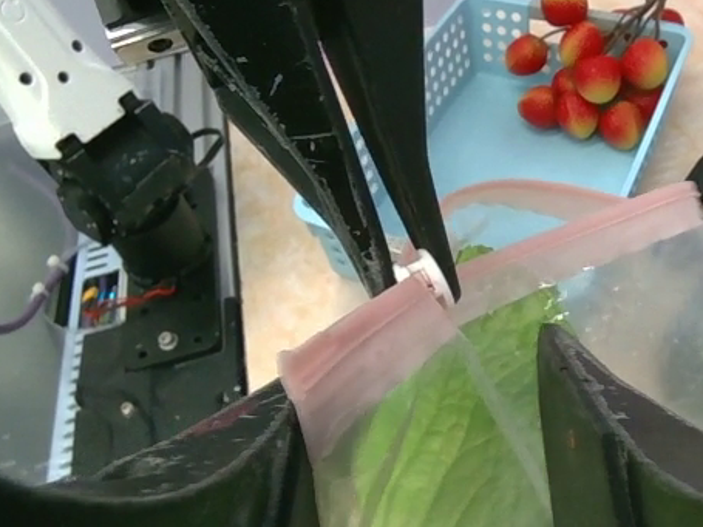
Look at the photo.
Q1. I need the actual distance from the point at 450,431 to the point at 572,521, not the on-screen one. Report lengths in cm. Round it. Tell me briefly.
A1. The real-world distance between the point at 450,431 and the point at 572,521 is approximately 4 cm.

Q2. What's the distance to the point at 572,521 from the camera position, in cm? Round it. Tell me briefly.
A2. The depth of the point at 572,521 is 10 cm.

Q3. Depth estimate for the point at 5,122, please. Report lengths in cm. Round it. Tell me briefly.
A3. The point at 5,122 has a depth from the camera of 76 cm.

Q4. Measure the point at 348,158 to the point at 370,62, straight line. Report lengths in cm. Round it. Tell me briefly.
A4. The 3D distance between the point at 348,158 and the point at 370,62 comes to 2 cm.

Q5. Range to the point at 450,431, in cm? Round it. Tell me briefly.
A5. The point at 450,431 is at a depth of 14 cm.

